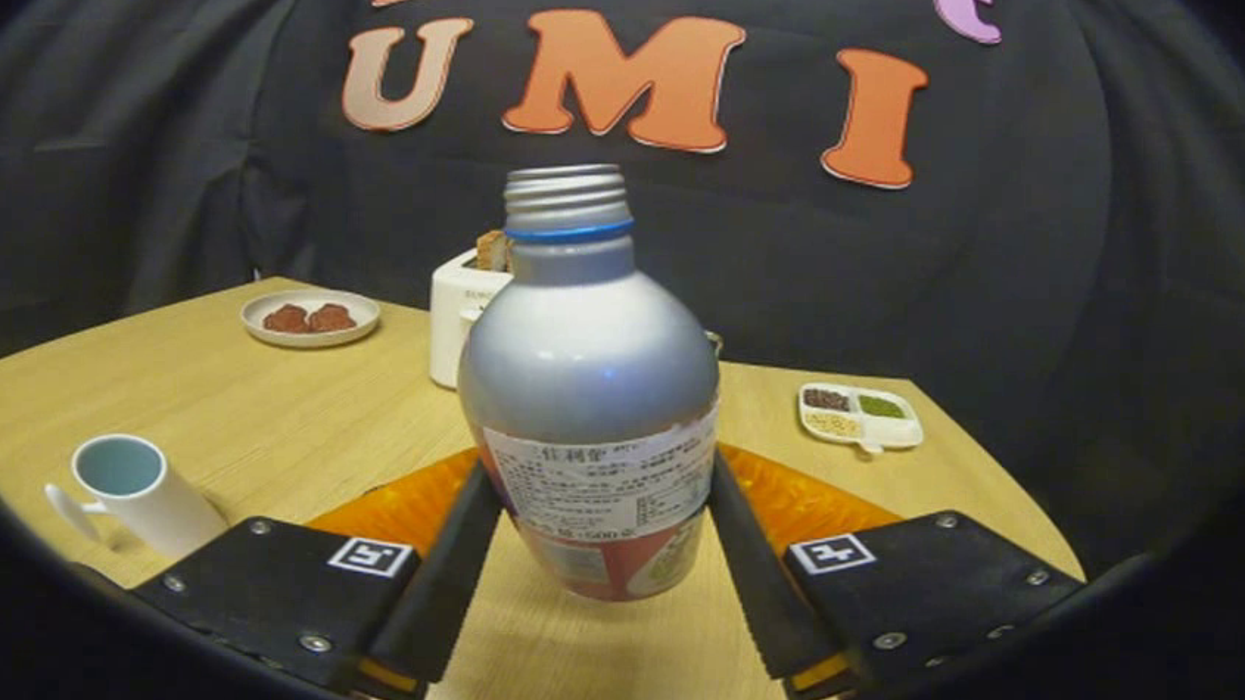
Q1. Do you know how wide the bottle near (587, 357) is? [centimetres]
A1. 6.1 cm.

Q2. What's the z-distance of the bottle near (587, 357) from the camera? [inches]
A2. 3.9 in.

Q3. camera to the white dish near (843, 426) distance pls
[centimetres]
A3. 50.2 cm.

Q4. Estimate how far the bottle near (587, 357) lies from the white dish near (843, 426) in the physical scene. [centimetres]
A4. 53.4 cm.

